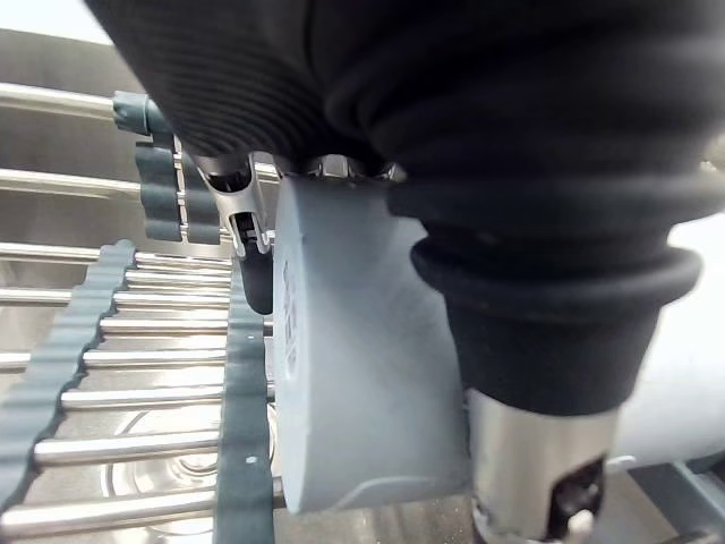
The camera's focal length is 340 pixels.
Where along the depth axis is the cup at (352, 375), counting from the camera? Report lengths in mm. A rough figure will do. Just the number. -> 71
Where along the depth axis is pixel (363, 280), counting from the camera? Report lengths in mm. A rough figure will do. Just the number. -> 75
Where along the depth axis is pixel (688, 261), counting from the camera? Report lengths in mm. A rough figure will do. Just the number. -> 51
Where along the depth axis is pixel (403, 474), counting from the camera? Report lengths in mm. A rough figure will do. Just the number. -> 74
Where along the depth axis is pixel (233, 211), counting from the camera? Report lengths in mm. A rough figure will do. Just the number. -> 134
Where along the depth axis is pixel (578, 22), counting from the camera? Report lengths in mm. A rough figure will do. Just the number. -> 35
